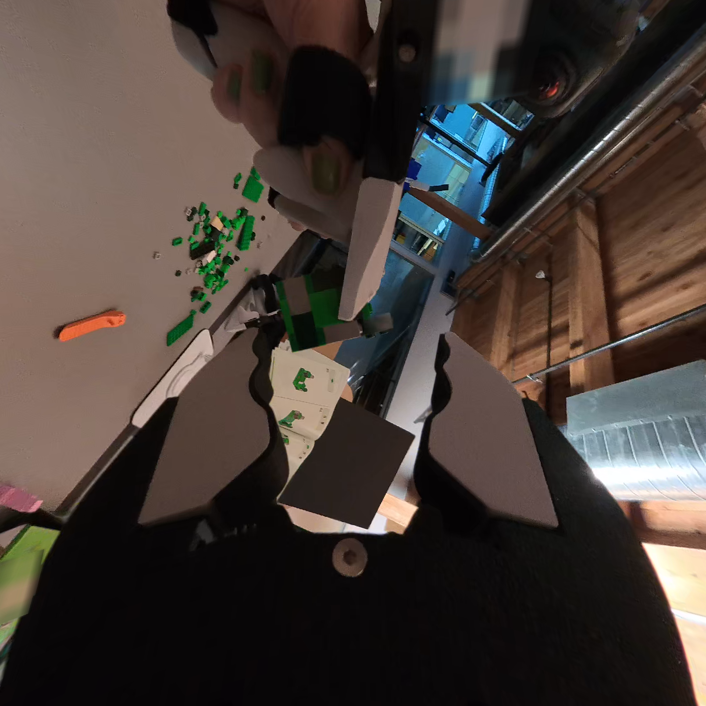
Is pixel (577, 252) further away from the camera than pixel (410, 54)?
yes
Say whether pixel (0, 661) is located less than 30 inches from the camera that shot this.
yes
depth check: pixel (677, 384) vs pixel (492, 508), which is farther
pixel (677, 384)
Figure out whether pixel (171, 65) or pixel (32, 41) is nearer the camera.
pixel (32, 41)
